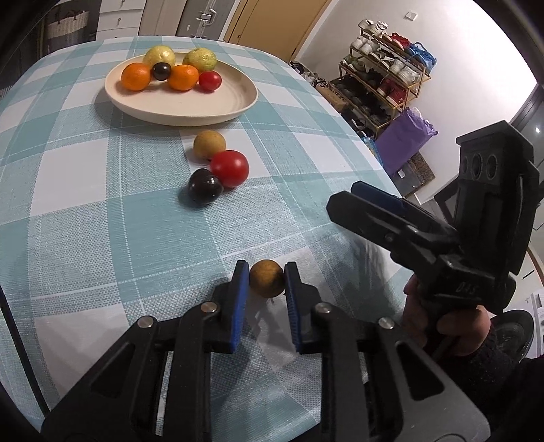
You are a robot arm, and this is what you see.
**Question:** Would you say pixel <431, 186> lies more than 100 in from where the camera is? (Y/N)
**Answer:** N

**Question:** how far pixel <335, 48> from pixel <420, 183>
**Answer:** 163.2 cm

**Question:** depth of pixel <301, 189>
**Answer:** 21.0 cm

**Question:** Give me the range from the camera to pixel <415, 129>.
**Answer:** 102.9 cm

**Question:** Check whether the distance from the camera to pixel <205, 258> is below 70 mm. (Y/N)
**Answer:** N

